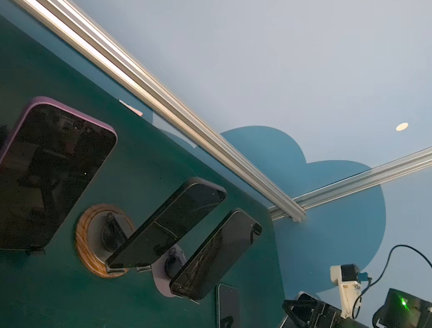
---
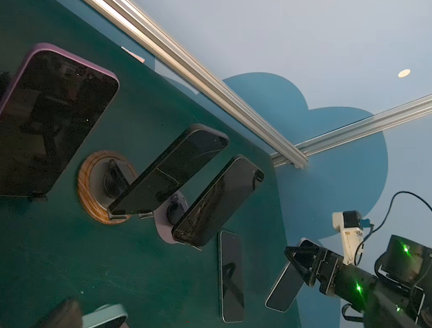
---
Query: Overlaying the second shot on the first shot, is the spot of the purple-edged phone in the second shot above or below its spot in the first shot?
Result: Above.
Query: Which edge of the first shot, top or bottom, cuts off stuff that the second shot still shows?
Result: Bottom.
